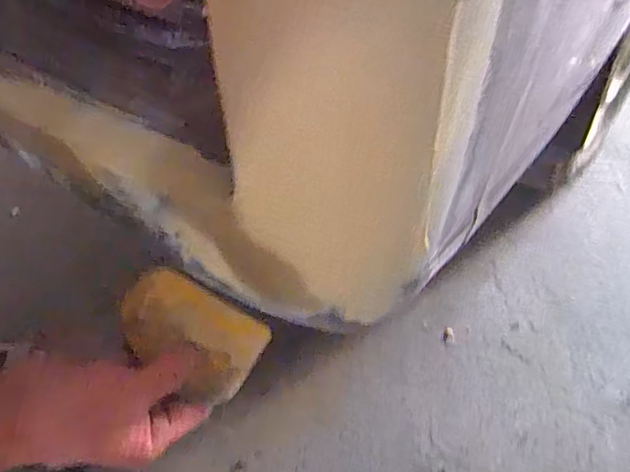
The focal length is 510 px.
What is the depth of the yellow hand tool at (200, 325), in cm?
35.0
